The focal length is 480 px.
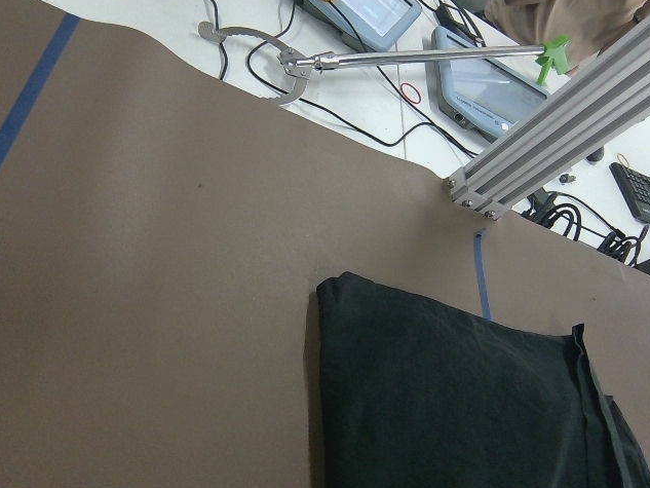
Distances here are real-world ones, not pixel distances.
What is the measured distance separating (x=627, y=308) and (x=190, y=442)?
0.54 meters

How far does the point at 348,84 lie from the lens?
69.4cm

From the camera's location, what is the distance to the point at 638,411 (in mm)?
488

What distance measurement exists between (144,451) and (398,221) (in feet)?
0.92

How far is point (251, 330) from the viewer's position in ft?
1.03

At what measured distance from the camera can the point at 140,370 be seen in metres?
0.27

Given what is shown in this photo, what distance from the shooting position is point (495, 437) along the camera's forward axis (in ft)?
1.21

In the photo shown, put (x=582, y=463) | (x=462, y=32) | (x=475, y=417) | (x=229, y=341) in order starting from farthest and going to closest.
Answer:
(x=462, y=32) > (x=582, y=463) > (x=475, y=417) > (x=229, y=341)

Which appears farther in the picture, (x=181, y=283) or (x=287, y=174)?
(x=287, y=174)

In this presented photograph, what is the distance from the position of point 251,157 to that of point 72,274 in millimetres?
166

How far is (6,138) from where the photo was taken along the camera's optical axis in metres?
0.29

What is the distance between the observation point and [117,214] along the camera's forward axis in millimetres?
305

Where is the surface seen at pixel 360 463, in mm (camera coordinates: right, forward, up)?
(23, 302, -139)

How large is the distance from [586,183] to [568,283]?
51.1cm

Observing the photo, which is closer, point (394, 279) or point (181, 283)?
point (181, 283)

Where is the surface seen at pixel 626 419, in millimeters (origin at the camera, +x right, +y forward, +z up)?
(301, 473, -175)

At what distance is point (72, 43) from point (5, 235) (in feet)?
0.54

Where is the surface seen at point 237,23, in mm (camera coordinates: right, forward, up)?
(-115, 633, 292)

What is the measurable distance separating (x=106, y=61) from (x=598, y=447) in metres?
0.52

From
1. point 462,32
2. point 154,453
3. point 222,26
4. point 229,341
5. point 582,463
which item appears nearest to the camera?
point 154,453

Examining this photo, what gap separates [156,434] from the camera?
25.7cm

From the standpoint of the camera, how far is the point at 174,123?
0.36m

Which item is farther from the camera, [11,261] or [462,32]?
[462,32]
